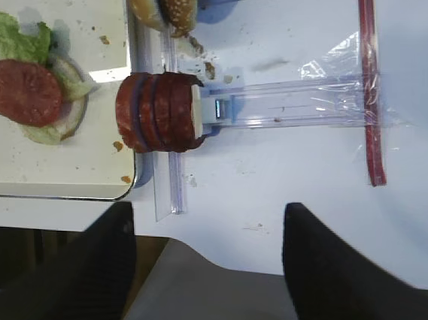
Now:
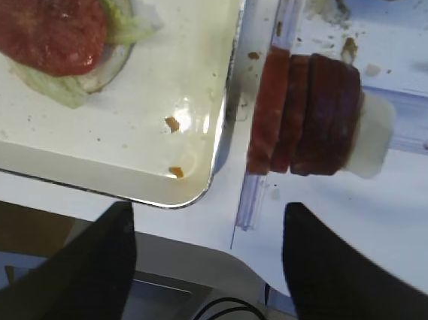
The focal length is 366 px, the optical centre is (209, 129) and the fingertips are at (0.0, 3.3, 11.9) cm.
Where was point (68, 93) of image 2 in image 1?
[47, 135]
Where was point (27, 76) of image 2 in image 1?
[27, 132]
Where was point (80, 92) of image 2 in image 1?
[56, 134]
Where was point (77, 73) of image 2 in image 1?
[49, 121]
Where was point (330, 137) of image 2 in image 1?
[171, 114]
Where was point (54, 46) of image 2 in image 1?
[35, 108]
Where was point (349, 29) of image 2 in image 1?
[206, 57]
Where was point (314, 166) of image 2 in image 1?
[174, 137]
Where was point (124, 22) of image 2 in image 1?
[71, 85]
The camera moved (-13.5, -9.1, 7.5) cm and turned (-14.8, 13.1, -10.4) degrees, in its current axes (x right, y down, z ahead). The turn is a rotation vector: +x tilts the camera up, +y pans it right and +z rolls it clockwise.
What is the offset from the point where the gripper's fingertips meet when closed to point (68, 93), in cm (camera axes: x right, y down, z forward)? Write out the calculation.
Match in image 1: (47, 135)
Lens distortion: small
With the camera's turn undone = (47, 135) rotated by (14.8, -13.1, 10.4) degrees = (-66, -12)
Disparity in x = -66 - 68 = -134 px
Pixels from centre = -66 - 209 = -275 px
Depth = (focal length * move right - pixels from centre * move ahead) / disparity = (366 * (-13.5) - (-275) * 7.5) / (-134) = (-4941 - (-2062.5)) / (-134) = -2878.5 / (-134) = 21.5 cm
Right of the camera = (x - centre x) * depth / focal length = (68 - 209) * 21.5 / 366 = -8.3 cm
Down from the camera = (y - centre y) * depth / focal length = (93 - 129) * 21.5 / 366 = -2.1 cm
Offset = (right, down, depth) - fingertips = (-8.3, -2.1, 21.5) - (0.0, 3.3, 11.9) = (-8.3, -5.4, 9.6) cm
Between the fingers? no
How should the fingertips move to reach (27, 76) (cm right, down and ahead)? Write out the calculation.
Match in image 1: (27, 132)
Lens distortion: small
With the camera's turn undone = (27, 132) rotated by (14.8, -13.1, 10.4) degrees = (-93, -22)
Disparity in x = -93 - 27 = -120 px
Pixels from centre = -93 - 209 = -302 px
Depth = (focal length * move right - pixels from centre * move ahead) / disparity = (366 * (-13.5) - (-302) * 7.5) / (-120) = (-4941 - (-2265)) / (-120) = -2676 / (-120) = 22.3 cm
Right of the camera = (x - centre x) * depth / focal length = (27 - 209) * 22.3 / 366 = -11.1 cm
Down from the camera = (y - centre y) * depth / focal length = (76 - 129) * 22.3 / 366 = -3.2 cm
Offset = (right, down, depth) - fingertips = (-11.1, -3.2, 22.3) - (0.0, 3.3, 11.9) = (-11.1, -6.5, 10.4) cm
Between the fingers? no
